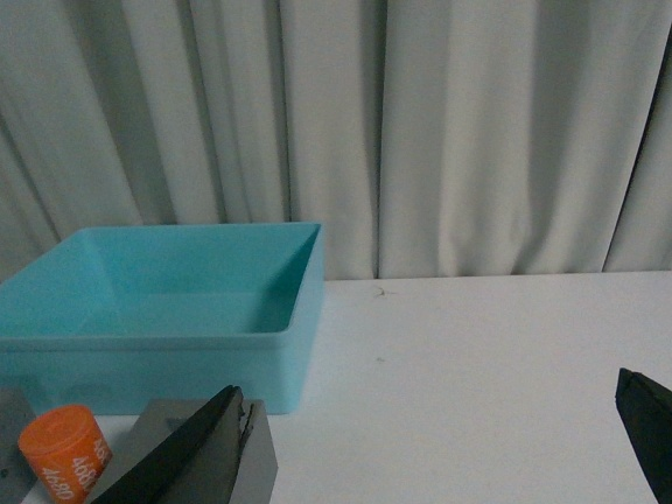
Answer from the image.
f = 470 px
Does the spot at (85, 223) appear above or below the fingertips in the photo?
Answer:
Above
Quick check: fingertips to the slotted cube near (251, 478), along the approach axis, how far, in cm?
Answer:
13.9 cm
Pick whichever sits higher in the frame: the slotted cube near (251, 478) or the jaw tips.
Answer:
The jaw tips
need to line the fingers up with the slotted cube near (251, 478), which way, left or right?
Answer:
Left
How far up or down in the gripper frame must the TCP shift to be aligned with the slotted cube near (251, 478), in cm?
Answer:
21.3 cm down
